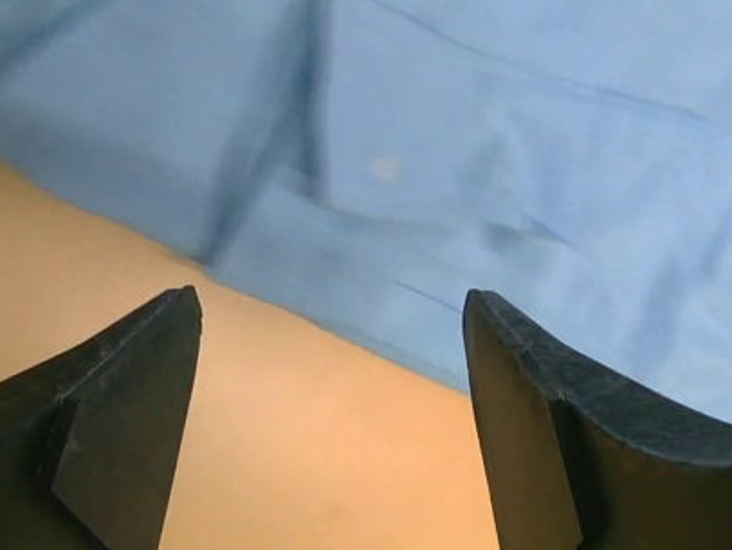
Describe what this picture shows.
Two dark gripper fingers point toward a light blue piece of fabric, possibly a shirt, with folds and a small pale round spot, lying on a plain tan surface.

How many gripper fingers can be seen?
Two

Taking point (53, 534) as the closer one, how much farther is point (139, 107)? Use inches. Tell me briefly.
4.0 in farther.

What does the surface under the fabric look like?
It is a plain, smooth surface in a light orange-tan colour.

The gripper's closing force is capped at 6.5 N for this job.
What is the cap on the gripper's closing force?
6.5 N

What is the depth value of the shirt at (624, 20)? Use inches. Tell me briefly.
Close to 10.1 in.

